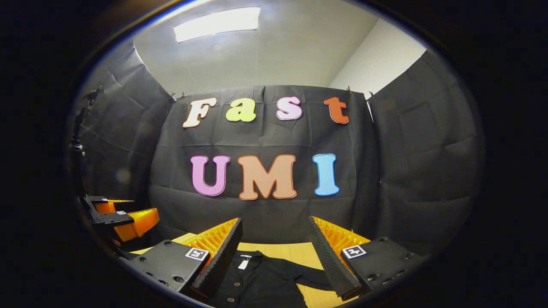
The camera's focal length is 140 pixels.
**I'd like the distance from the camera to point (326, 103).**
100.3 cm

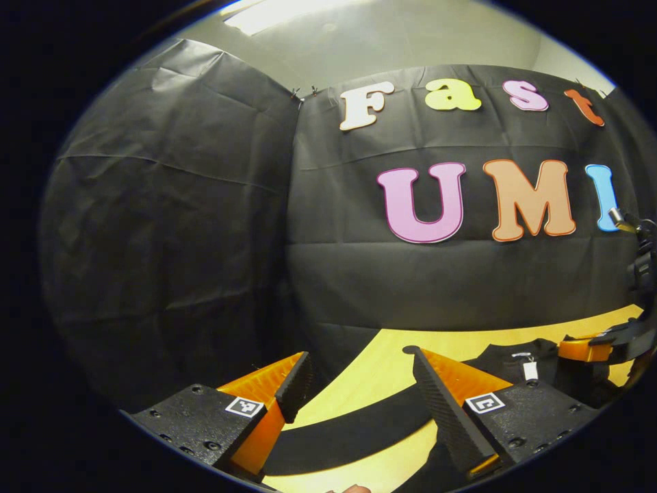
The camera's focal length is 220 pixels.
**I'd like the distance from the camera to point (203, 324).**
48.5 cm

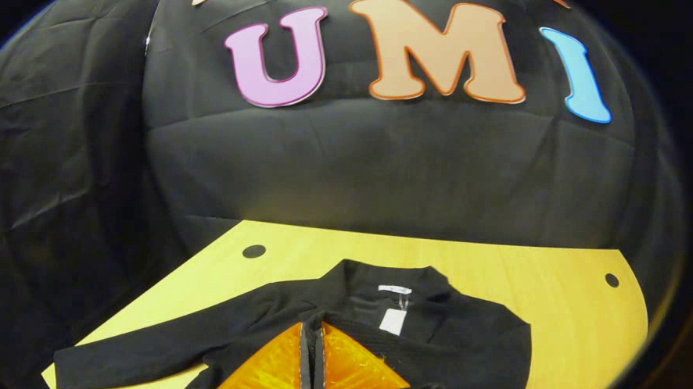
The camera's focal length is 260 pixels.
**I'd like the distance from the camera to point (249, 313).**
32.6 cm

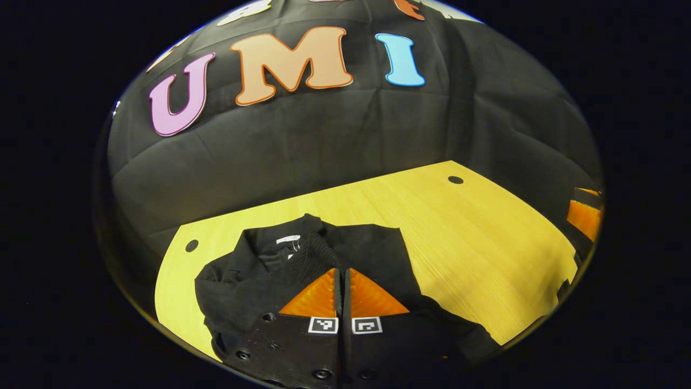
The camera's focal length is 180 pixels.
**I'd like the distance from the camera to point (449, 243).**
28.7 cm

